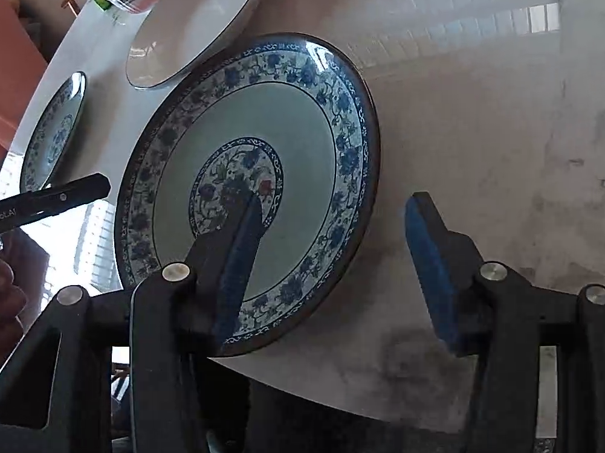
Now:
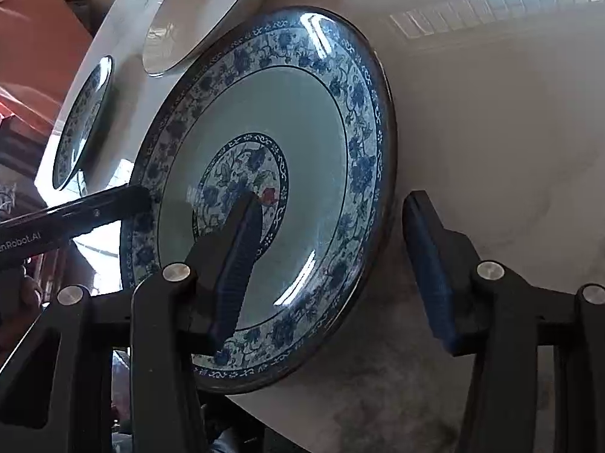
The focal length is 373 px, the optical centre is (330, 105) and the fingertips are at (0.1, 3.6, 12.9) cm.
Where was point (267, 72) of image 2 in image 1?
[257, 87]
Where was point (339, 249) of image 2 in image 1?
[335, 218]
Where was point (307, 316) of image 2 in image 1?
[312, 274]
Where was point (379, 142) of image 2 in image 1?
[364, 135]
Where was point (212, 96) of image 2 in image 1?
[203, 108]
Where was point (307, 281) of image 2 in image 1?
[308, 248]
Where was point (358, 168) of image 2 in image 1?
[345, 157]
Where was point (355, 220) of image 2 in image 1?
[346, 195]
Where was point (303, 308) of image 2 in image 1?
[307, 269]
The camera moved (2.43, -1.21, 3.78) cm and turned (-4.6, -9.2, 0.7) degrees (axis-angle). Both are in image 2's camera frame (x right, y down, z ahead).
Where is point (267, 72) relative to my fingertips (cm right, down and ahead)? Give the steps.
In image 1: (257, 87)
Lens distortion: small
Without the rotation = (257, 87) rotated by (4.6, 9.2, -0.7) degrees = (317, 58)
Disparity in x = 317 - 267 = 50 px
Pixels from centre = 317 - 330 = -13 px
Depth = (focal length * move right - pixels from centre * move ahead) / disparity = (373 * 2.43 - (-13) * 3.78) / 50 = (906.39 - (-49.14)) / 50 = 955.53 / 50 = 19.1 cm
Right of the camera = (x - centre x) * depth / focal length = (267 - 330) * 19.1 / 373 = -3.2 cm
Down from the camera = (y - centre y) * depth / focal length = (72 - 105) * 19.1 / 373 = -1.7 cm
From the fingertips = (right, down, depth) - fingertips = (-3.2, -1.7, 19.1) - (0.1, 3.6, 12.9) = (-3.3, -5.3, 6.2) cm
Is that point where the fingertips would close? no
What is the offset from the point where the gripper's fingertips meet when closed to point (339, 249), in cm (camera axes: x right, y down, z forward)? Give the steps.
In image 1: (335, 218)
Lens distortion: small
Without the rotation = (335, 218) rotated by (4.6, 9.2, -0.7) degrees = (396, 187)
Disparity in y = 187 - 249 = -62 px
Pixels from centre = 187 - 105 = 82 px
Depth = (focal length * move down - pixels from centre * move ahead) / disparity = (373 * (-1.21) - 82 * 3.78) / (-62) = (-451.33 - 309.96) / (-62) = -761.29 / (-62) = 12.3 cm
Right of the camera: about 0.3 cm
Down from the camera: about 5.0 cm
From the fingertips = (right, down, depth) - fingertips = (0.3, 5.0, 12.3) - (0.1, 3.6, 12.9) = (0.2, 1.4, -0.6) cm
Is that point where the fingertips would close? maybe
